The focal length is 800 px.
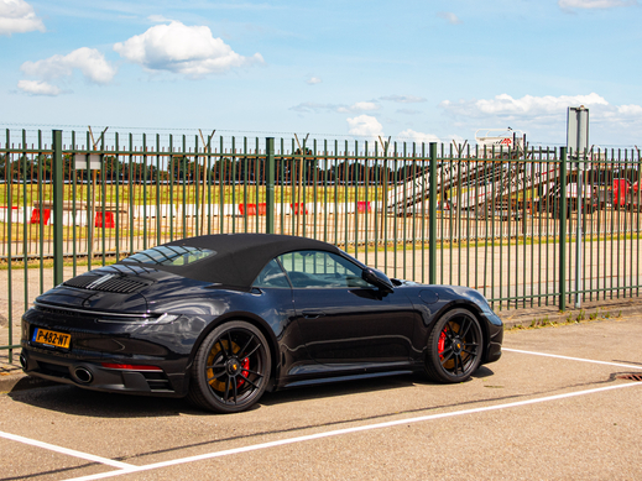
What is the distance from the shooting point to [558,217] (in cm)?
1250

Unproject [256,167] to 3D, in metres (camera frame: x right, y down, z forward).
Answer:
(-0.71, -0.81, 8.88)

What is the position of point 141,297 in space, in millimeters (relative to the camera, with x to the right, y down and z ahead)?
(-1315, 417, 5866)

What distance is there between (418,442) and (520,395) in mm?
1912

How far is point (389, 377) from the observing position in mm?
7916

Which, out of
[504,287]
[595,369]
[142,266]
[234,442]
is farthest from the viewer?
[504,287]

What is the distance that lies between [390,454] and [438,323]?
7.71 feet

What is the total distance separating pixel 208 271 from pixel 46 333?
4.26ft

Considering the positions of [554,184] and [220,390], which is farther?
[554,184]

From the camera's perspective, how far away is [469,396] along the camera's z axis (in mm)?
6968

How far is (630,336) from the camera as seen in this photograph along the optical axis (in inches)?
408

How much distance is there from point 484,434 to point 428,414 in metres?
0.67

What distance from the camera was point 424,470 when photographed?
189 inches

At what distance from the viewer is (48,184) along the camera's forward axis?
8.26 meters

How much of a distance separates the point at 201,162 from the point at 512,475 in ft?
16.5

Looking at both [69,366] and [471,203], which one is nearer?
[69,366]

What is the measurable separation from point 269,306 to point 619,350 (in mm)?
5022

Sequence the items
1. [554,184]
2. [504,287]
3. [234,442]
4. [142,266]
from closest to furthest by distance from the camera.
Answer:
[234,442]
[142,266]
[554,184]
[504,287]

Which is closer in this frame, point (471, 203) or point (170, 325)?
point (170, 325)

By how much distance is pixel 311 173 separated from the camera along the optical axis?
9.58 meters

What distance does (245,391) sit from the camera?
6.23m

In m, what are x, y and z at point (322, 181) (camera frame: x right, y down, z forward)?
(0.02, -0.72, 9.75)

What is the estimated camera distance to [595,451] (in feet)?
17.2
